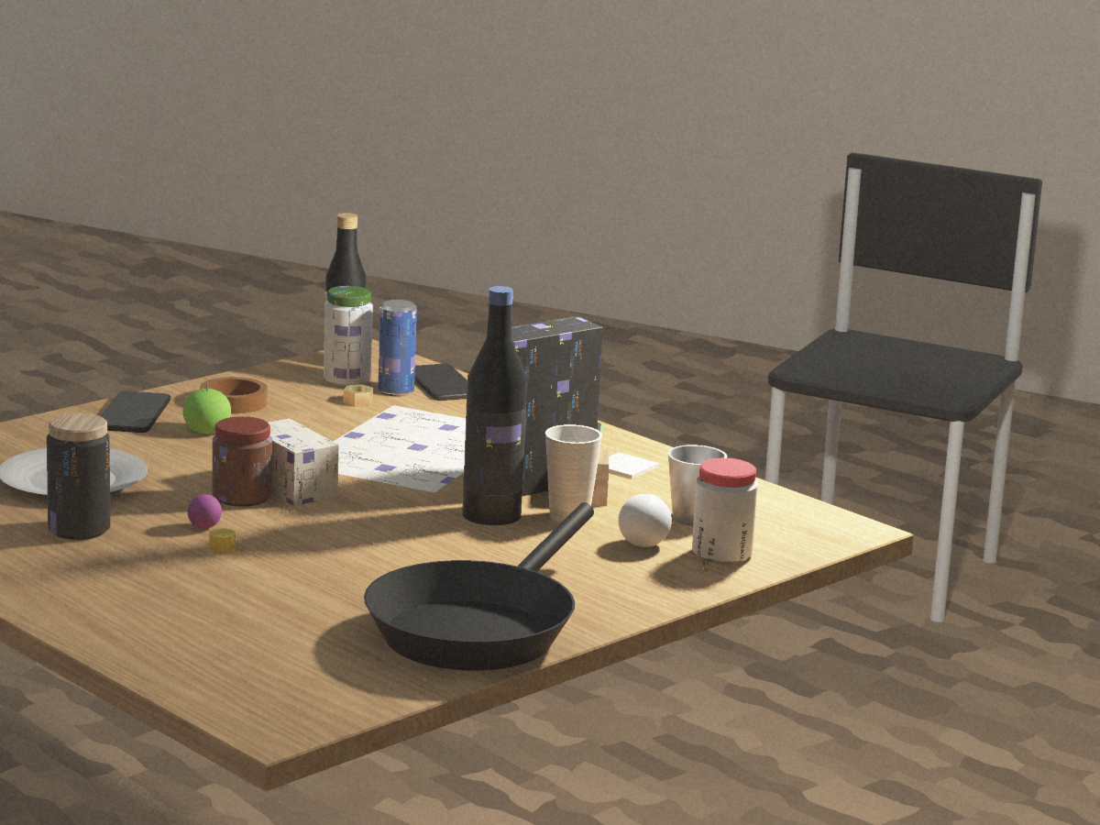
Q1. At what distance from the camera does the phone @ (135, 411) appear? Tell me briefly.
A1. In camera coordinates, the phone @ (135, 411) has a depth of 3.60 meters.

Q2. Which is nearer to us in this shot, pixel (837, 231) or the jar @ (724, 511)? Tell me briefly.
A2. Out of pixel (837, 231) and the jar @ (724, 511), closest to the camera is the jar @ (724, 511).

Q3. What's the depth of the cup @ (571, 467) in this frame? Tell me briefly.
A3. From where the picture was taken, the cup @ (571, 467) is about 3.24 meters away.

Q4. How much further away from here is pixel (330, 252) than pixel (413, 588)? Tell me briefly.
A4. The extra depth of pixel (330, 252) over pixel (413, 588) is 4.59 meters.

